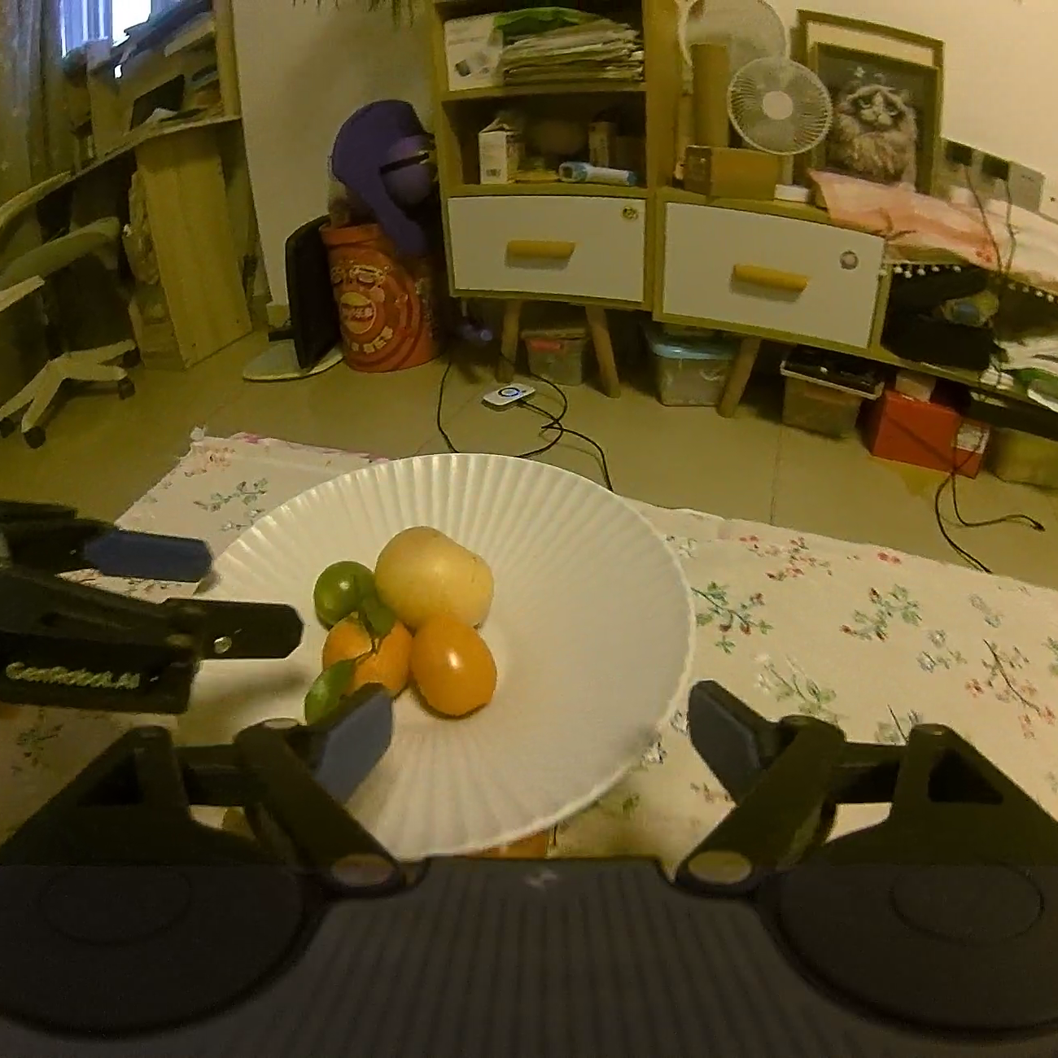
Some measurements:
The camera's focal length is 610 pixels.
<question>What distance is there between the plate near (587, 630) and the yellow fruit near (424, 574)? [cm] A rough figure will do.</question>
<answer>7 cm</answer>
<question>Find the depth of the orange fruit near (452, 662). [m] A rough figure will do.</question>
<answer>0.22 m</answer>
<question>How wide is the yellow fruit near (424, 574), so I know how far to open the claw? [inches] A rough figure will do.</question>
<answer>2 in</answer>
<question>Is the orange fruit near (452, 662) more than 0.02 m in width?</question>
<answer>yes</answer>
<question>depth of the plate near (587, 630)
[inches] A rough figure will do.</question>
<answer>10 in</answer>
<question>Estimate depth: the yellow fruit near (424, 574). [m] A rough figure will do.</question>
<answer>0.24 m</answer>
